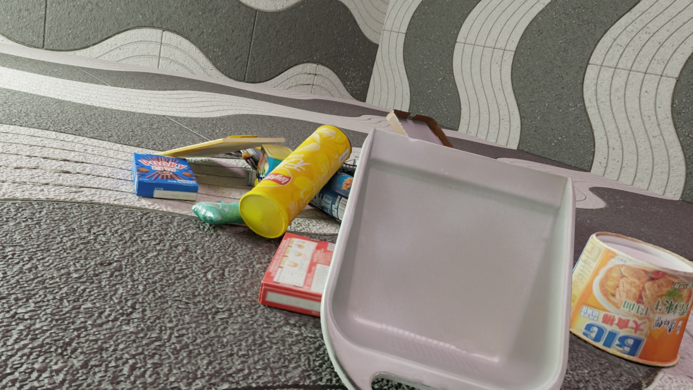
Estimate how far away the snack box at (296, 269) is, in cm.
55.8
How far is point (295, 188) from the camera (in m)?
0.678
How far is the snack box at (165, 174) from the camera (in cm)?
77.3
